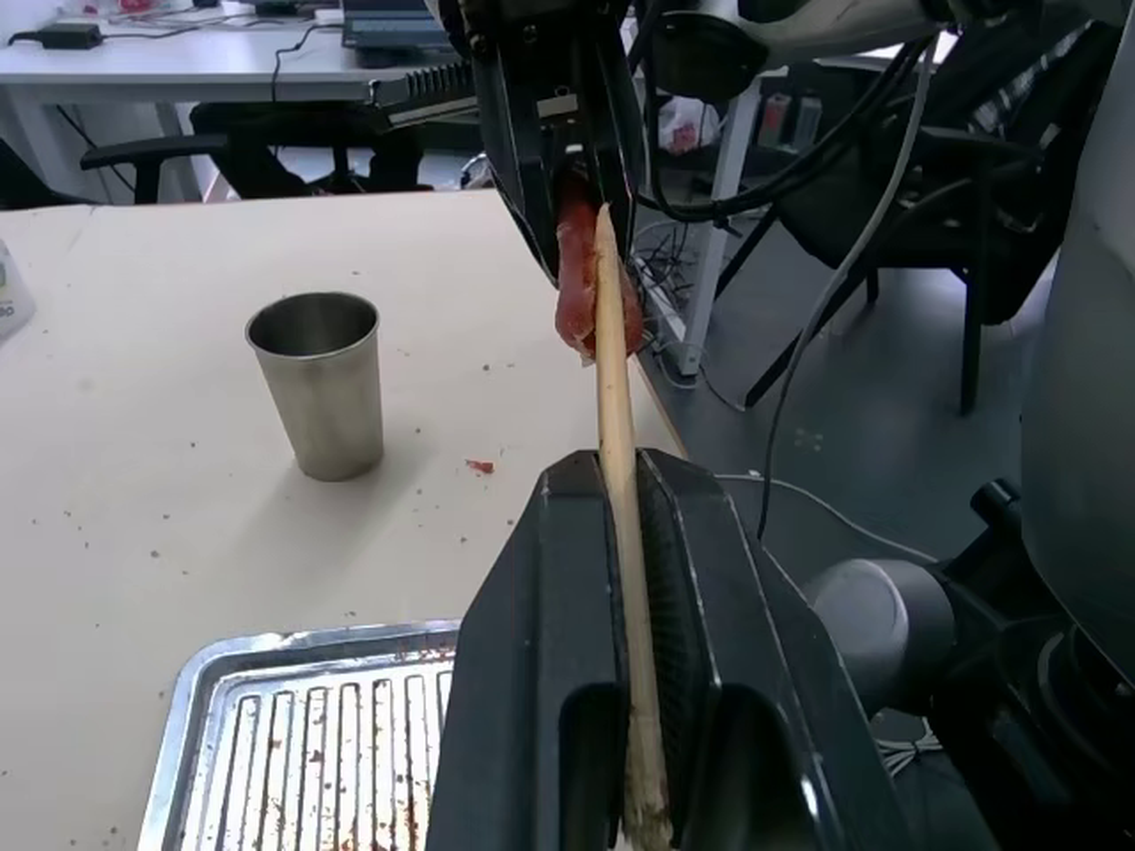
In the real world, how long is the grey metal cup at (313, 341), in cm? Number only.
9.7

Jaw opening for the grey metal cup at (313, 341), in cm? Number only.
5.2

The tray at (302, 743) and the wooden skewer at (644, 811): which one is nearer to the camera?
wooden skewer

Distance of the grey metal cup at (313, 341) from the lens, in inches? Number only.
14.4

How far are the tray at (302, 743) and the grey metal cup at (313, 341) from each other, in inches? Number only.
7.9

